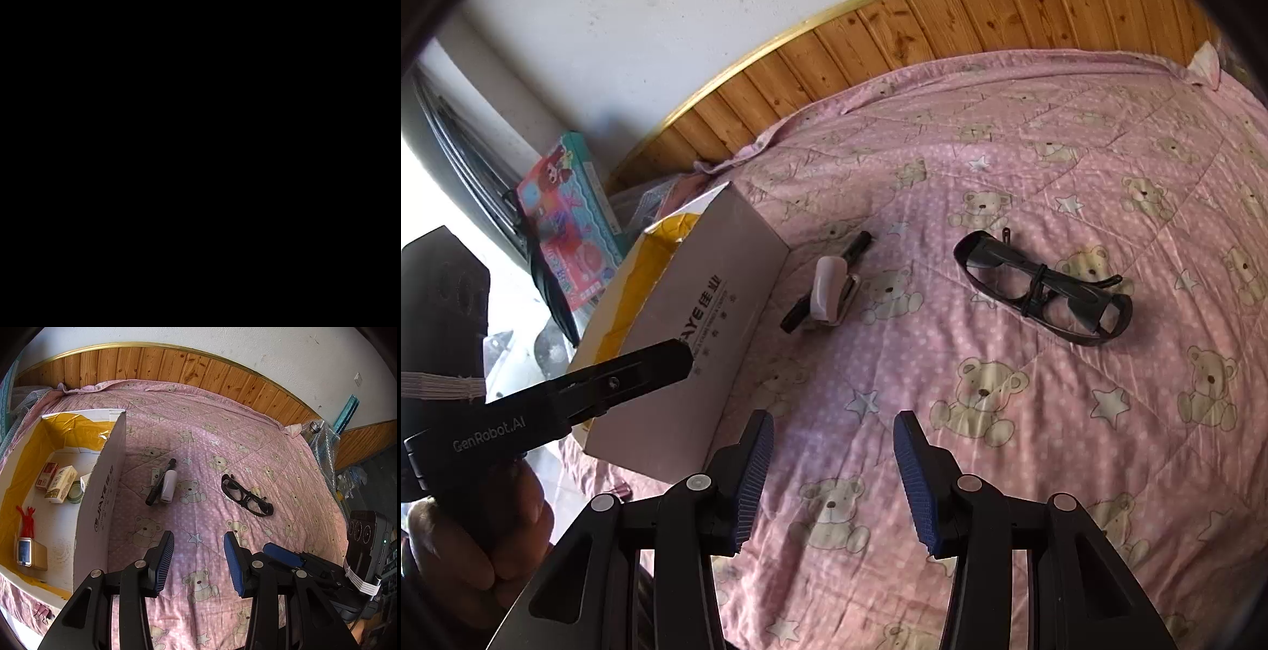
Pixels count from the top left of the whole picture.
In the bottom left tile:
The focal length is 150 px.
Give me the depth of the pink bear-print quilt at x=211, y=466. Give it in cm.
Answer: 38.0
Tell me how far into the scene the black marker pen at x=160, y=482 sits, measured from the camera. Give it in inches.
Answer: 11.2
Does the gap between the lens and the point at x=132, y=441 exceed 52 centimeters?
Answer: No.
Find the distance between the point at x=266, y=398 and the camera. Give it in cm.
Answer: 59.1
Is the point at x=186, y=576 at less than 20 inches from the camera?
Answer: Yes.
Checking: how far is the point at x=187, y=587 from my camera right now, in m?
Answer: 0.216
